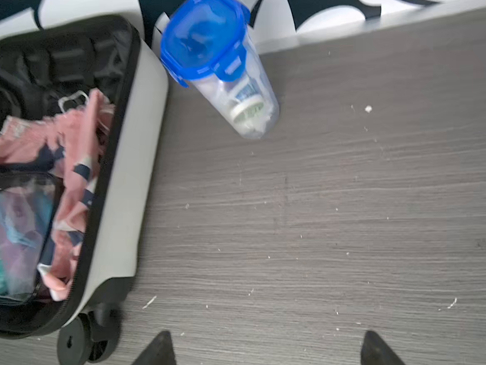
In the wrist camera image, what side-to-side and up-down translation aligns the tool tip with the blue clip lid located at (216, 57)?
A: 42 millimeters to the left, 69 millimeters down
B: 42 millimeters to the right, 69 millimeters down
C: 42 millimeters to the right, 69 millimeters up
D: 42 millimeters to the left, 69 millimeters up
D
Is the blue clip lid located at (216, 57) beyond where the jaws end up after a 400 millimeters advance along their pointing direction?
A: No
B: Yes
A
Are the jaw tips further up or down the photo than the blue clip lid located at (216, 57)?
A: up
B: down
B
